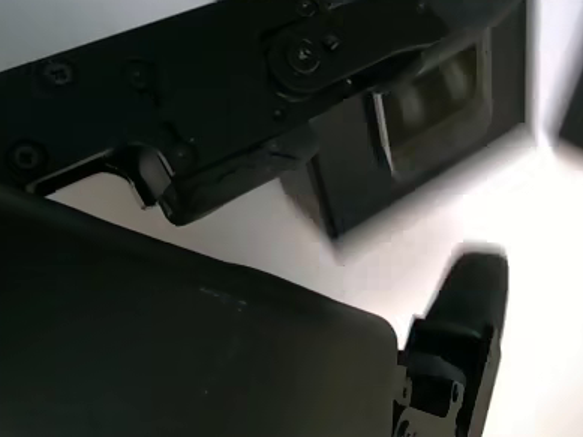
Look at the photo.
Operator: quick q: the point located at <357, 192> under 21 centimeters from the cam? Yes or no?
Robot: yes
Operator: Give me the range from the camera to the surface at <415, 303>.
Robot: 26.2 centimeters
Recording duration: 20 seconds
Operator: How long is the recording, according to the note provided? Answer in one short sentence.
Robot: The recording is 20 seconds long.
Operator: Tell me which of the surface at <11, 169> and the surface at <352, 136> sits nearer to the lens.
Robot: the surface at <11, 169>
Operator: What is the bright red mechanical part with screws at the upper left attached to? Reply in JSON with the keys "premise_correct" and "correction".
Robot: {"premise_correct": false, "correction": "The mechanical part with screws at the upper left is black, not bright red."}
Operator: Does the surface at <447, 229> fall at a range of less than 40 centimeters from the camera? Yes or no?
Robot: yes
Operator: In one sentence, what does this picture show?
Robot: It shows a close-up, partly blurred view of black mechanical gripper parts with screws, and a dark boxy object with a window-like panel, against a pale background.
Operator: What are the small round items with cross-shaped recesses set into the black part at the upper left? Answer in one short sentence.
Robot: They are screws.
